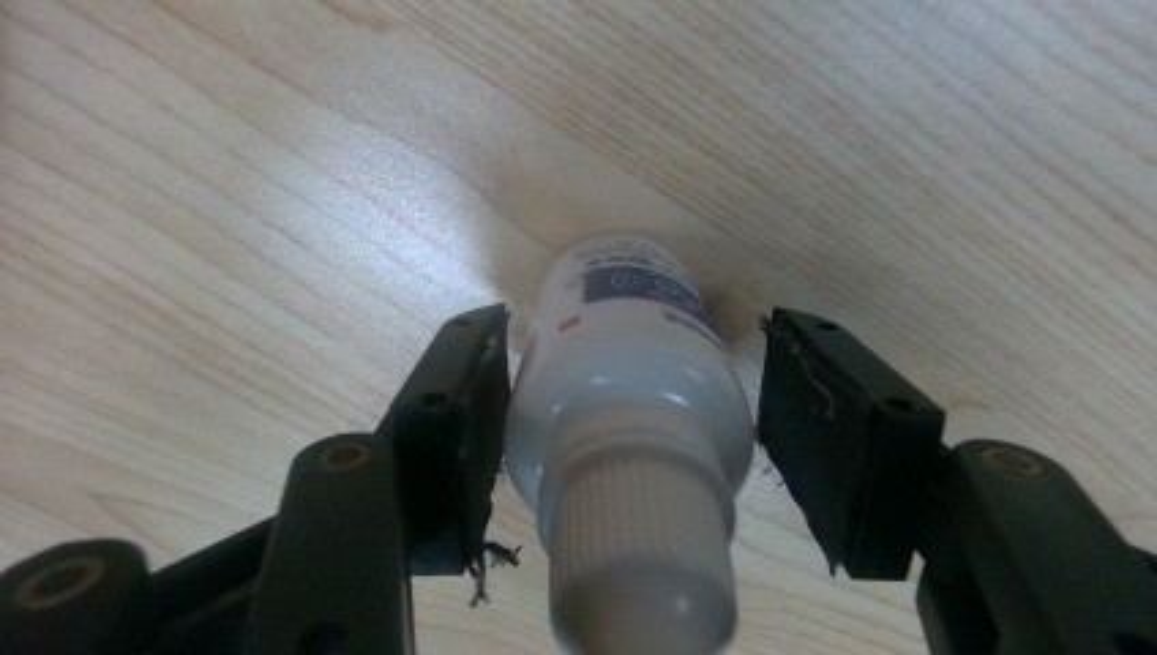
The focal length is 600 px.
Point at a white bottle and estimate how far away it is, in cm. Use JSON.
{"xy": [628, 418], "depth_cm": 6.3}
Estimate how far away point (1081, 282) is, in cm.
11.3
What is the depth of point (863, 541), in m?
0.074
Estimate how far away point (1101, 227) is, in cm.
10.9
